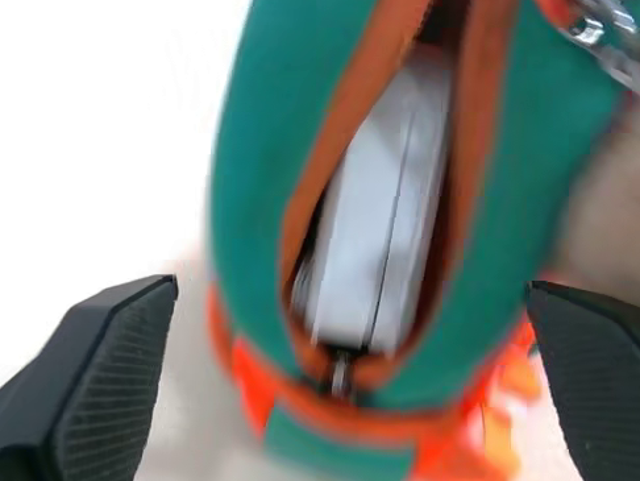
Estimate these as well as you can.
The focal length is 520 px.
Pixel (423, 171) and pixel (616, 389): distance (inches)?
2.0 inches or so.
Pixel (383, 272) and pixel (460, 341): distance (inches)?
0.8 inches or so.
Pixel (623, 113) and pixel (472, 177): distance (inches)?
1.0 inches or so.
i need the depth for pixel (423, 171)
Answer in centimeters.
Estimated at 10.3 centimeters.
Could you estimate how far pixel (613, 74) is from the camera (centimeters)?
That's 8.0 centimeters.
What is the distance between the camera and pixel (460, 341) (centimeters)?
Approximately 10.1 centimeters.
